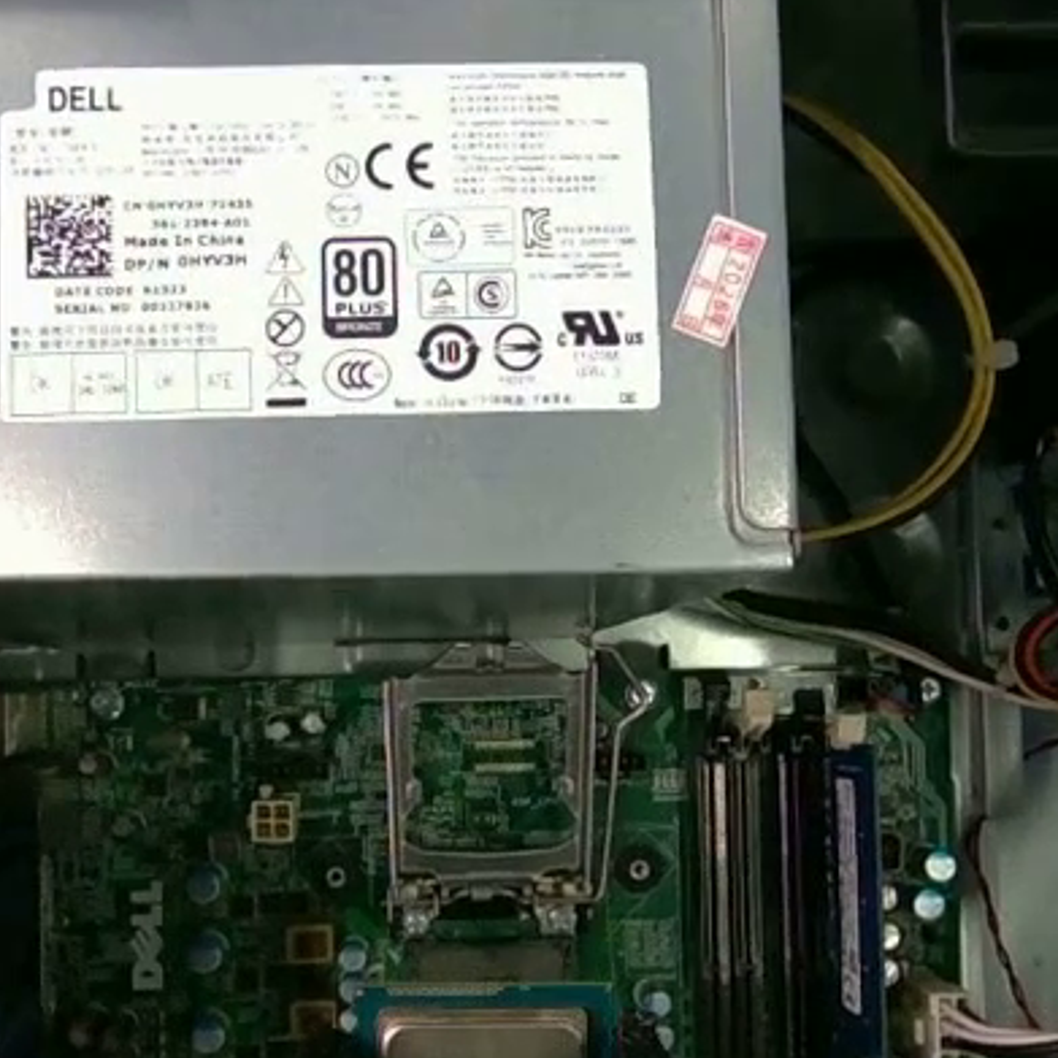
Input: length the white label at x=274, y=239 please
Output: 7.7 cm.
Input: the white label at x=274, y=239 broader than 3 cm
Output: Yes
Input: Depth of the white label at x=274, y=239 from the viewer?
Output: Roughly 12.6 cm.
